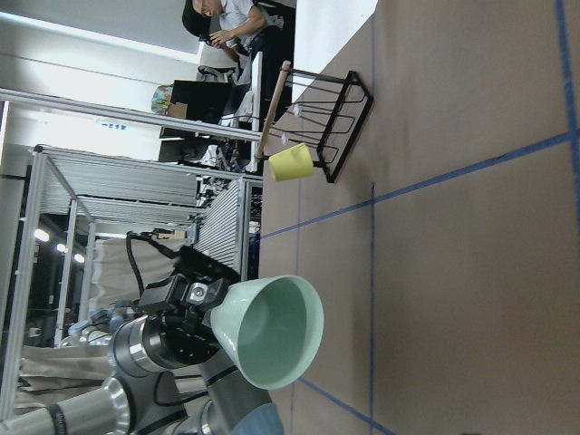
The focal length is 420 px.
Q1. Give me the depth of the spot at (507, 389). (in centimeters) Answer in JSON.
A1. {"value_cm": 47.7}

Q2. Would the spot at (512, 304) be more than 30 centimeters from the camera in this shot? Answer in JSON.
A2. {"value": true}

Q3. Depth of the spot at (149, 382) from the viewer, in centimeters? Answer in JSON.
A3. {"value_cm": 62.4}

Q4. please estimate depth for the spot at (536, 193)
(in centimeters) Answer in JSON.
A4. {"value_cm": 46.3}

